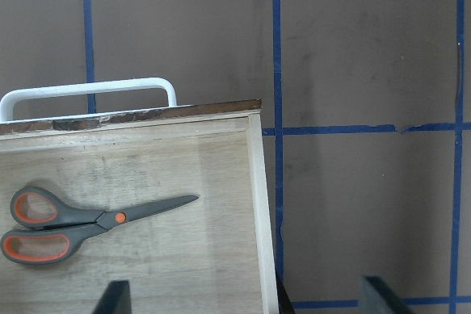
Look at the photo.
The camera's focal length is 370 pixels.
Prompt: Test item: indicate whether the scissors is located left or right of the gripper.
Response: left

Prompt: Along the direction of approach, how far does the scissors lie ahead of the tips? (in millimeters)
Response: about 214mm

